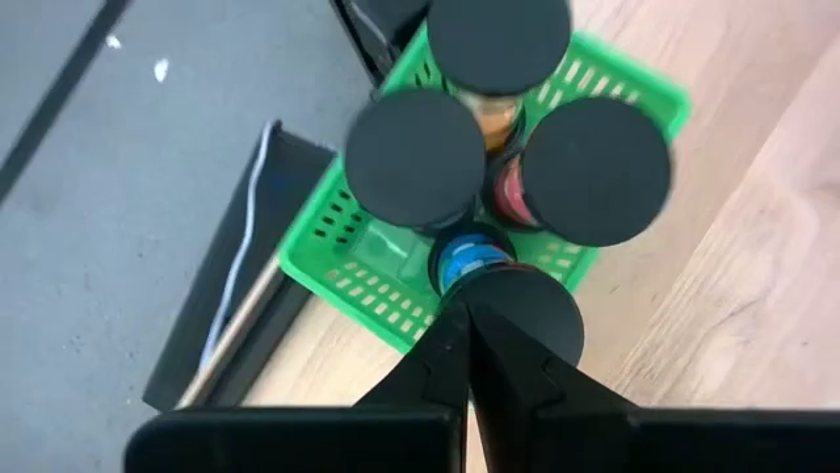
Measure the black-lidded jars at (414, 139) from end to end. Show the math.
Physical size: about 4.2 cm
Opposite edges: (414, 88), (414, 229)
Apparent size = 229 - 88 = 141 px
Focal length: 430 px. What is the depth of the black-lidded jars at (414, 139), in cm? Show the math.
Distance = focal length * physical size / apparent size = 430 * 4.2 / 141 = 12.8 cm
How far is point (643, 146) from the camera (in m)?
0.119
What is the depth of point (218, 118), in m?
1.075
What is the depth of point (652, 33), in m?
0.219
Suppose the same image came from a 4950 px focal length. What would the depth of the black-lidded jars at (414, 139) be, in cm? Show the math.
Distance = focal length * physical size / apparent size = 4950 * 4.2 / 141 = 147.4 cm
